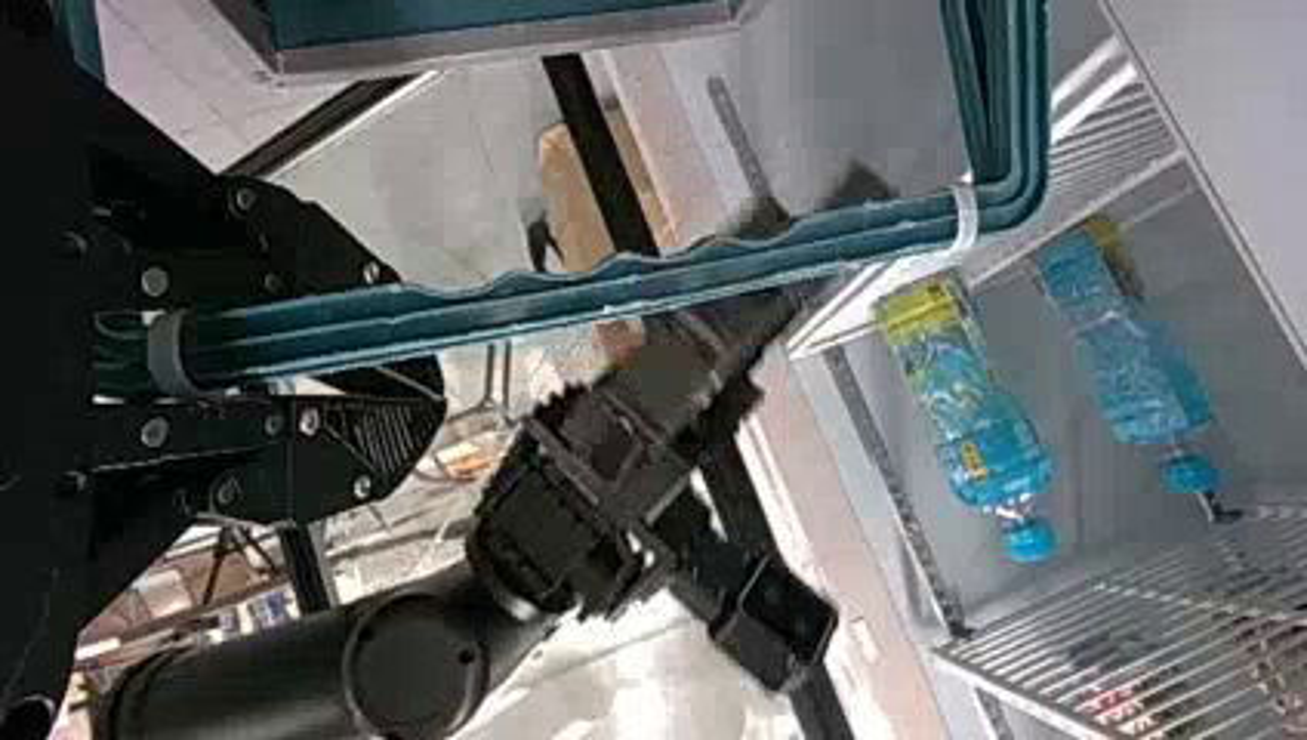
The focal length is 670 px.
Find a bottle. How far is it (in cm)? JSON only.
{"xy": [997, 460], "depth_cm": 45.4}
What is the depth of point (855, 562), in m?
0.602
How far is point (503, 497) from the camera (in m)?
0.360
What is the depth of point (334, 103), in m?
0.804
